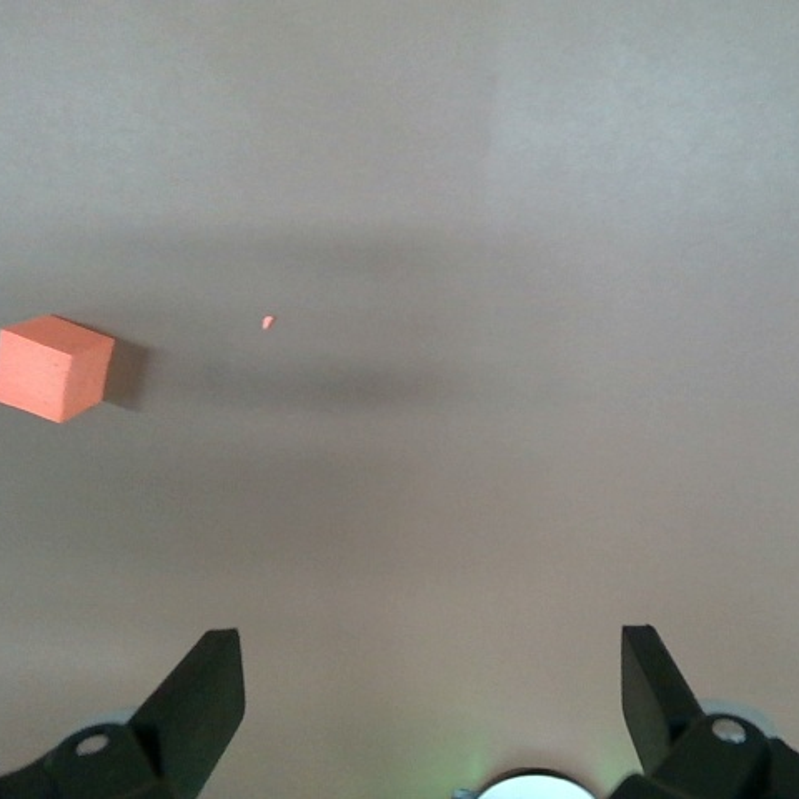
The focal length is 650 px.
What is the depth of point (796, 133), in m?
0.470
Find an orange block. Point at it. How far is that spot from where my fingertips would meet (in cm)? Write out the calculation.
Where the fingertips would meet: pixel (432, 636), depth: about 16.4 cm
Orange block: pixel (50, 367), depth: about 50.5 cm
Ahead = object depth - fingertip depth = 50.5 - 16.4 = 34.1 cm
Right of the fingertips: about -32.5 cm
Down from the fingertips: about -8.8 cm
Total distance = sqrt(ahead^2 + right^2 + down^2) = sqrt(34.1^2 + (-32.5)^2 + (-8.8)^2) = 47.9 cm
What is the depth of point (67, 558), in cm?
63.4
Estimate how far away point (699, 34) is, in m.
0.453
